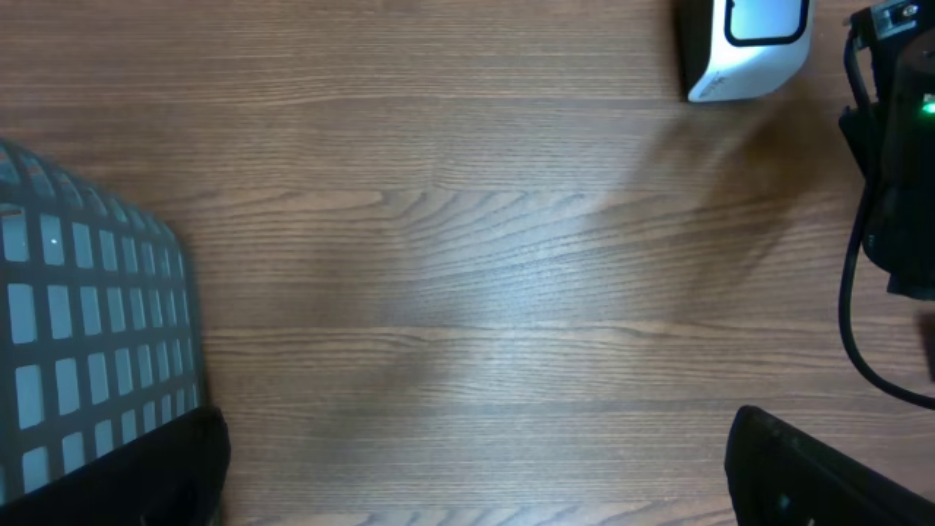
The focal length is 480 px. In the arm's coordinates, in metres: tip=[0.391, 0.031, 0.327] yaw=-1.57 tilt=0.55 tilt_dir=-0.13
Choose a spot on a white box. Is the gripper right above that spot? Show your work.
White box: at (745, 53)
Spot straight below the gripper: (440, 335)
Error right in the picture: about 0.252 m
Error up in the picture: about 0.243 m
Picture right, in the arm's axes = (cos(yaw), sin(yaw)) = (cos(-1.57), sin(-1.57)) = (0.001, -1.000)
Picture up, in the arm's axes = (-sin(yaw), cos(yaw)) = (1.000, 0.001)
Move = error right * picture right + error up * picture up = 0.252 * (0.001, -1.000) + 0.243 * (1.000, 0.001) = (0.243, -0.252) m
Target = tip + move = (0.391, 0.031) + (0.243, -0.252) = (0.634, -0.221) m
Length of the move = sqrt(0.243^2 + (-0.252)^2) = 0.350 m
Lined up (within 0.02 m)? 0.350 >= 0.02, so no
